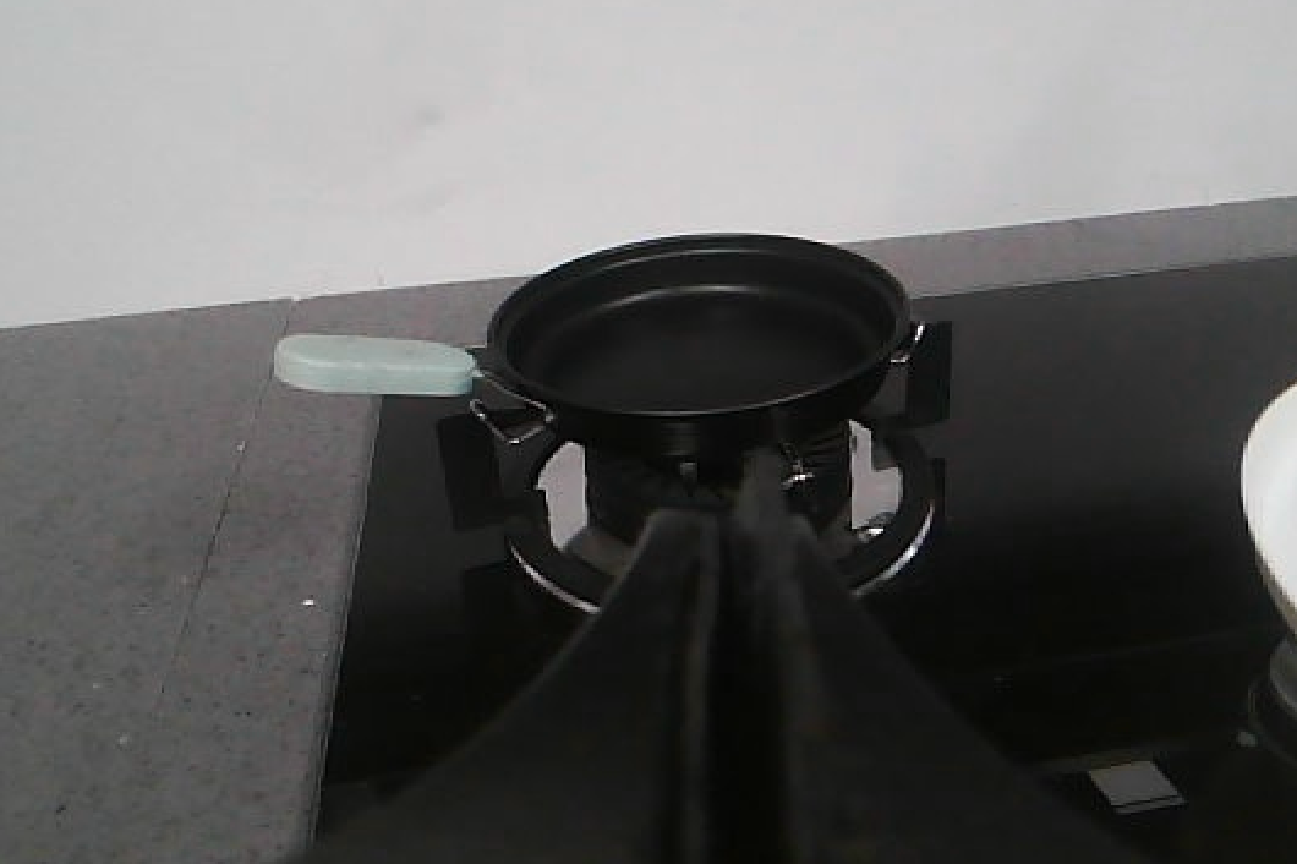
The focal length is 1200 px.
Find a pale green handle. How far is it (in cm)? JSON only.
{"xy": [356, 365], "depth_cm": 38.5}
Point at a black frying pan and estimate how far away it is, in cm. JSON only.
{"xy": [681, 343], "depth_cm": 51.4}
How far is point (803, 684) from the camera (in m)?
0.08
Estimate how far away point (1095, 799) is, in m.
0.36
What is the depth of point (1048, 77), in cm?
74.9
